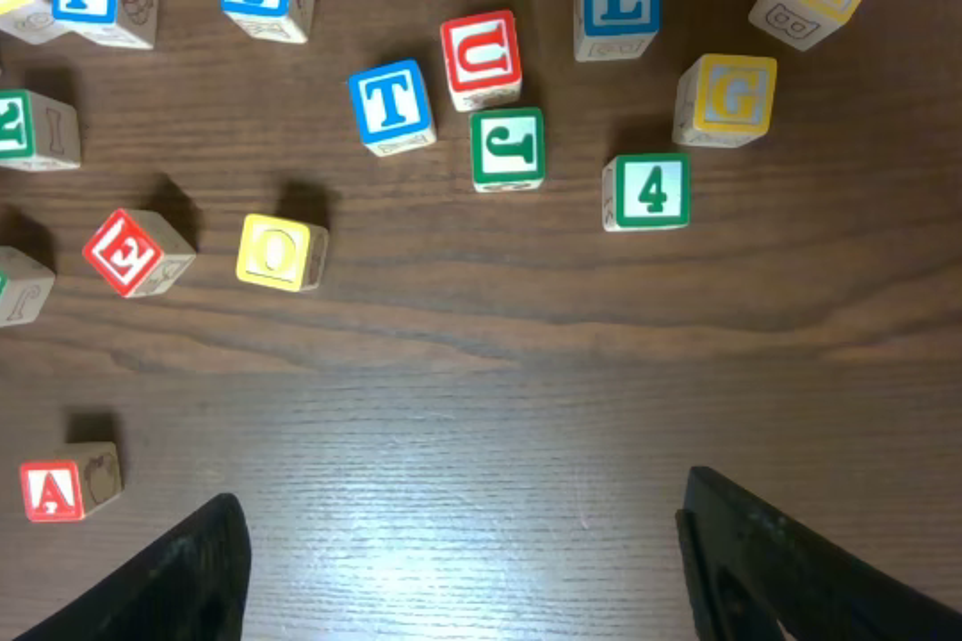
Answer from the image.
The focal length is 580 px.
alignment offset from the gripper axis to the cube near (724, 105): right 0.111 meters, up 0.053 meters
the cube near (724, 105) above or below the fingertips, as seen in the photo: above
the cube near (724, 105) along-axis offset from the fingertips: 0.175 meters
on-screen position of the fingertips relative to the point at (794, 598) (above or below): above
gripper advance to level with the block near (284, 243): 0.172 meters
